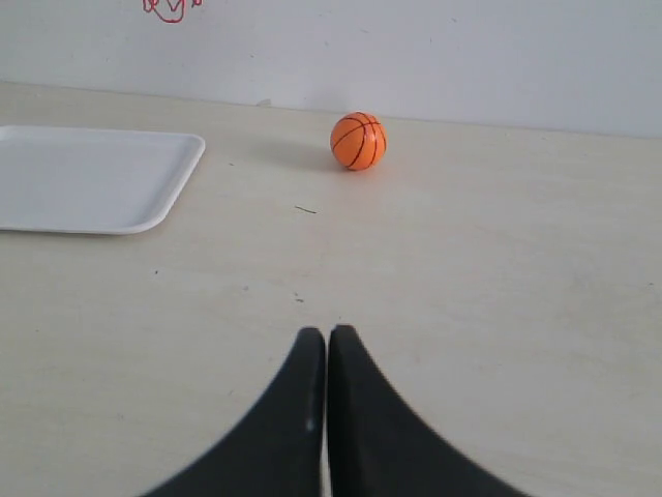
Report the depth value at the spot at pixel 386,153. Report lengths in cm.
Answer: 58.0
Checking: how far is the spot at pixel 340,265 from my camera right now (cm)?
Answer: 40.7
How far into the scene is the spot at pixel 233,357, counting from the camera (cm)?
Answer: 32.9
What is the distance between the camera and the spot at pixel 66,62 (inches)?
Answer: 28.3
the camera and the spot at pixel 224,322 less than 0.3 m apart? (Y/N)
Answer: N
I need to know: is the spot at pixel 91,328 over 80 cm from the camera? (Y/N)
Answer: N
